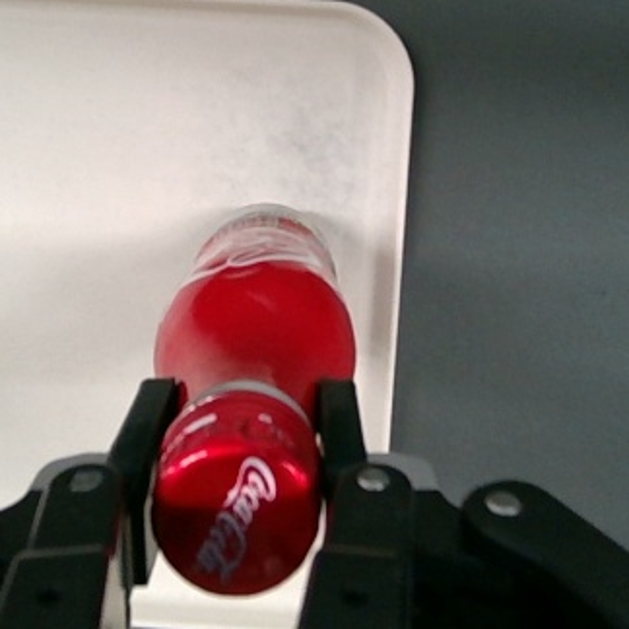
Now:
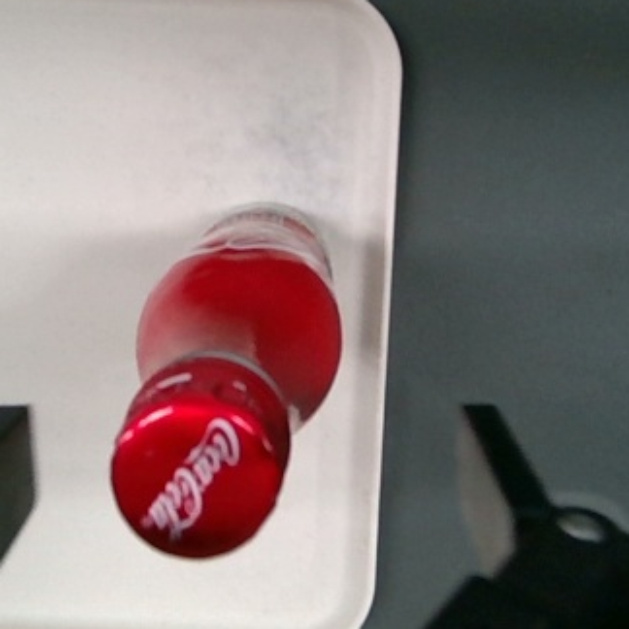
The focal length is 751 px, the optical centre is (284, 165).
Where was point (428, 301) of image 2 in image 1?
[434, 300]
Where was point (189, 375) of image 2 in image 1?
moved
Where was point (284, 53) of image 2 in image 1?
[304, 66]
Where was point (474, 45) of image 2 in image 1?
[481, 62]
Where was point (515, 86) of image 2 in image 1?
[518, 100]
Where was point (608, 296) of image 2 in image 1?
[604, 298]
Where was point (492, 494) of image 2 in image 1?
on the gripper
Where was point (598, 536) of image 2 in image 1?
on the gripper
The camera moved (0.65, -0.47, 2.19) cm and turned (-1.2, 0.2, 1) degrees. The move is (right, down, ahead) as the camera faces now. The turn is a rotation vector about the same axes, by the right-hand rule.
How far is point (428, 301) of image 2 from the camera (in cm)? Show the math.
Match in image 1: (434, 300)
Lens distortion: small
Corrected for the turn = (434, 300) rotated by (1.2, -0.2, -1) degrees = (433, 281)
Shift in y = 281 − 301 = -20 px
Pixels from centre = 281 − 165 = 116 px
Depth = (focal length × move down − pixels from centre × move ahead) / shift = (751 × (-0.47) − 116 × 2.19) / (-20) = (-352.97 − 254.04) / (-20) = -607.01 / (-20) = 30.4 cm
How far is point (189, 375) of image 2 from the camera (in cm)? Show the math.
Match in image 1: it moved, so can't triangulate
Estimated depth ≈ 12.1 cm
